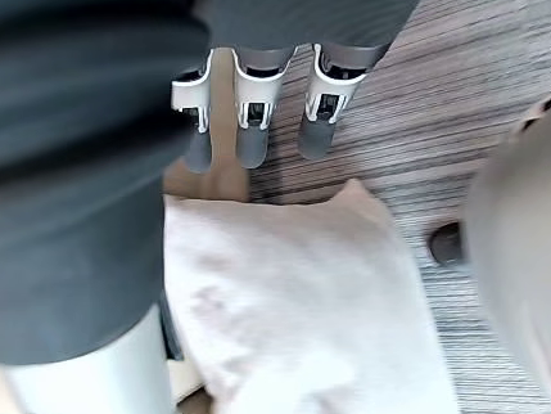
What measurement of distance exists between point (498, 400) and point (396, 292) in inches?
11.25

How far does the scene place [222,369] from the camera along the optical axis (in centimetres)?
30.2

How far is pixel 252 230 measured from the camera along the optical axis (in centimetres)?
34.5

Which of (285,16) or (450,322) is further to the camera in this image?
(450,322)

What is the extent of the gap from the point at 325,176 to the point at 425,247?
0.177 m

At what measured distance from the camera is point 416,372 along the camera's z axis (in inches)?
17.17

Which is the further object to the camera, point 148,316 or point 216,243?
point 216,243

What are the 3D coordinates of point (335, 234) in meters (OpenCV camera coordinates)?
(0.060, 0.028, 0.416)

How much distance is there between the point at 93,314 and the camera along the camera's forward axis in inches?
2.34

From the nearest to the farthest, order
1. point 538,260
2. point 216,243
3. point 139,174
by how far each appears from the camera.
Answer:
point 139,174
point 538,260
point 216,243

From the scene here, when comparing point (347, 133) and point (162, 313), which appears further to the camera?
point (347, 133)

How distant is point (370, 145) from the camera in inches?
24.25

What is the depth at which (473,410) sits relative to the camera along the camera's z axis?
0.606 m

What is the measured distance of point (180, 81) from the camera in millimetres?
126

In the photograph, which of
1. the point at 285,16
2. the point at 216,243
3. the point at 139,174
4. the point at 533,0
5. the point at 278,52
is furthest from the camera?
the point at 533,0

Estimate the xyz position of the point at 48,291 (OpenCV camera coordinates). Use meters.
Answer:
(-0.034, 0.013, 0.055)

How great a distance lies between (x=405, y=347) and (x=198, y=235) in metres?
0.254

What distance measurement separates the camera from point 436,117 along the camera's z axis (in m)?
0.581

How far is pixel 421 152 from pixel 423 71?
4.50 inches

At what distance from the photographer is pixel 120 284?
6.1cm

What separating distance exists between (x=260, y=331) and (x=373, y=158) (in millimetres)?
385

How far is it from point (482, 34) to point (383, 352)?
0.437 m

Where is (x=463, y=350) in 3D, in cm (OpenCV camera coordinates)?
(26.0, 20.1, 60.3)
